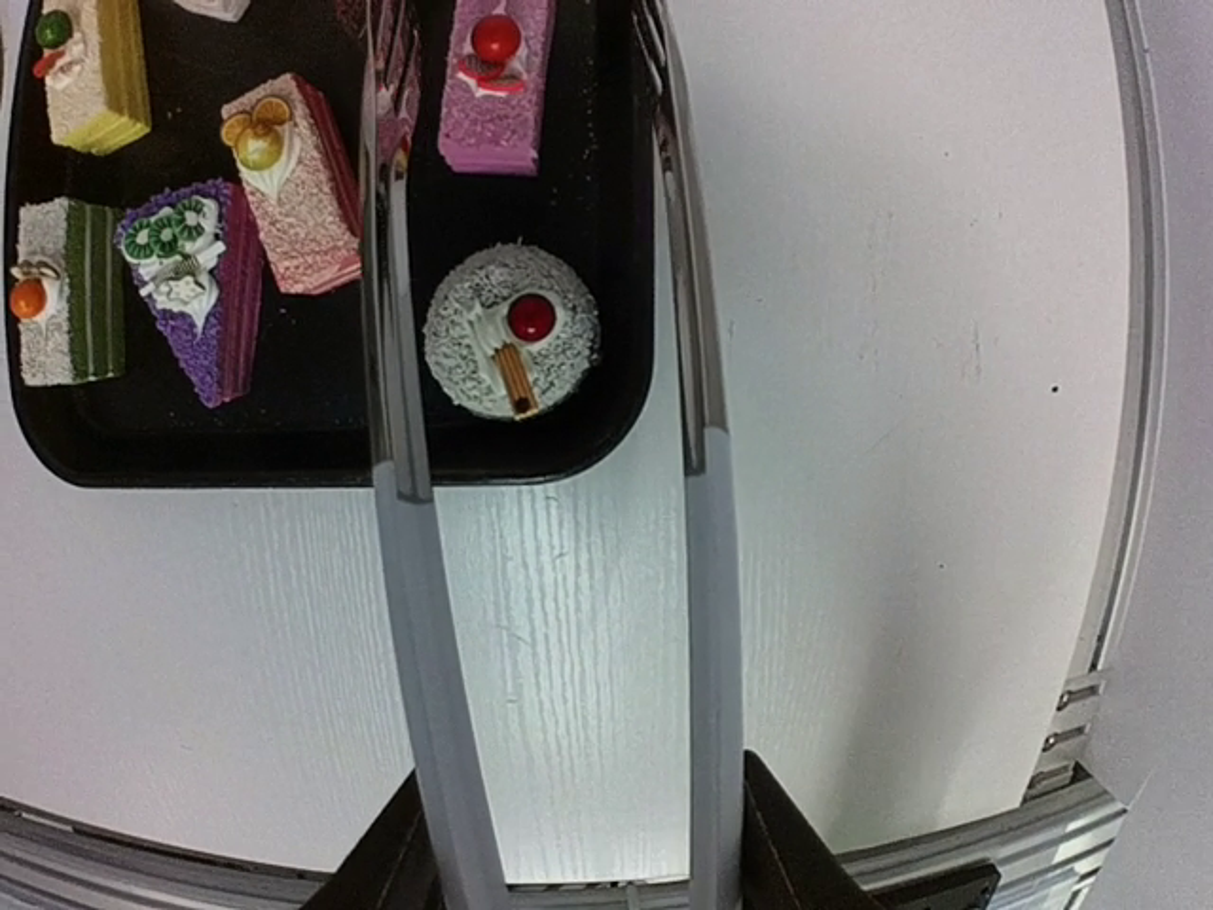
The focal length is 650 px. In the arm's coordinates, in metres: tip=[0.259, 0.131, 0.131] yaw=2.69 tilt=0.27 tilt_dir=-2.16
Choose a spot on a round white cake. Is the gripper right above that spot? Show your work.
Round white cake: pixel (499, 283)
Spot straight below the gripper: (573, 529)
Error right in the image ≈ -0.020 m
Error up in the image ≈ 0.083 m
Image right, in the arm's axes = (cos(yaw), sin(yaw)) = (cos(2.69), sin(2.69)) = (-0.900, 0.436)
Image up, in the arm's axes = (-sin(yaw), cos(yaw)) = (-0.436, -0.900)
Move = error right · image right + error up · image up = -0.020 · (-0.900, 0.436) + 0.083 · (-0.436, -0.900) = (-0.018, -0.083) m
Target = tip + move = (0.259, 0.131) + (-0.018, -0.083) = (0.241, 0.048) m
Distance to move = √((-0.018)² + (-0.083)²) = 0.085 m
Lined up (within 0.02 m)? 0.085 ≥ 0.02, so no
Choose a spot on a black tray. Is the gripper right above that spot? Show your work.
Black tray: pixel (133, 431)
Spot straight below the gripper: (573, 529)
Error right in the image ≈ -0.169 m
Error up in the image ≈ 0.040 m
Image right, in the arm's axes = (cos(yaw), sin(yaw)) = (cos(2.69), sin(2.69)) = (-0.900, 0.436)
Image up, in the arm's axes = (-sin(yaw), cos(yaw)) = (-0.436, -0.900)
Move = error right · image right + error up · image up = -0.169 · (-0.900, 0.436) + 0.040 · (-0.436, -0.900) = (0.135, -0.110) m
Target = tip + move = (0.259, 0.131) + (0.135, -0.110) = (0.394, 0.021) m
Distance to move = √(0.135² + (-0.110)²) = 0.174 m
Lined up (within 0.02 m)? 0.174 ≥ 0.02, so no
